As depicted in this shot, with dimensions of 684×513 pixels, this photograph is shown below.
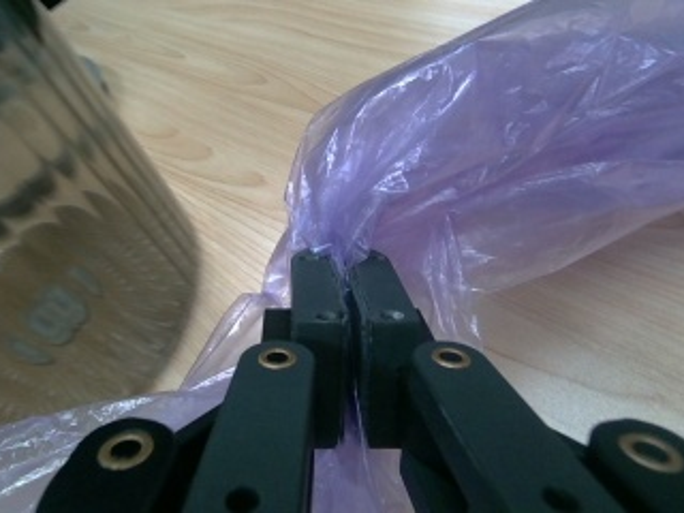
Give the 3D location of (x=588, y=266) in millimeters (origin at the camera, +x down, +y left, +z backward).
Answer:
(3, -84, -167)

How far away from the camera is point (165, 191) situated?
0.656 ft

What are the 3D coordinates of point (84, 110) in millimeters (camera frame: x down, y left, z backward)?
(-50, 88, -151)

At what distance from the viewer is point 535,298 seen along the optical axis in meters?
0.165

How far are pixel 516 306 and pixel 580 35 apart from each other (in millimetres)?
86

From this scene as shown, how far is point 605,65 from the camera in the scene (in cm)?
14.1

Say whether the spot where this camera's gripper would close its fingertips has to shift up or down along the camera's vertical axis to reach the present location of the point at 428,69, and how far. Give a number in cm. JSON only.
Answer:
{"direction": "up", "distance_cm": 6.0}

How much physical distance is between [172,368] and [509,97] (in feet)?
0.520

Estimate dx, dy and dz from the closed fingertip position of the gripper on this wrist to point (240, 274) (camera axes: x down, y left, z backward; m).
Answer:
(0.002, 0.044, -0.094)

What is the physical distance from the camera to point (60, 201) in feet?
0.467

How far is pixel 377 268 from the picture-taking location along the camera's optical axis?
0.320 feet

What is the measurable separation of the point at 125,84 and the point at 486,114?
0.315 meters

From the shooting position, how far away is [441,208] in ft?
0.441

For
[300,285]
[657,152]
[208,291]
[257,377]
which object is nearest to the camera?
[257,377]

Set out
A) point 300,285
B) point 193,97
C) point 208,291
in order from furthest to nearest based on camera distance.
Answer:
point 193,97 > point 208,291 > point 300,285

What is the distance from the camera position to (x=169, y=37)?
37.3 cm

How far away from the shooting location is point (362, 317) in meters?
0.080

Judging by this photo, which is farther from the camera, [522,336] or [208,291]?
[208,291]

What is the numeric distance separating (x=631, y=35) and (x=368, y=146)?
91 mm

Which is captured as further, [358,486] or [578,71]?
[578,71]

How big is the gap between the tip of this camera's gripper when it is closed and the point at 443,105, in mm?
58

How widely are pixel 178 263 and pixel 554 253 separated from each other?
14.6 cm

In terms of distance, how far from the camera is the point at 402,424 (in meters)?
0.077

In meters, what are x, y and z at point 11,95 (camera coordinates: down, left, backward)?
(-0.047, 0.096, -0.126)

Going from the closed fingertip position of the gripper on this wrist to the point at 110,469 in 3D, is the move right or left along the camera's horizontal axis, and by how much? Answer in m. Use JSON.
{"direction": "left", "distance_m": 0.024}

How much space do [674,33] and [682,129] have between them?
1.15 inches

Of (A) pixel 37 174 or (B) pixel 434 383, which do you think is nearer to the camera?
(B) pixel 434 383
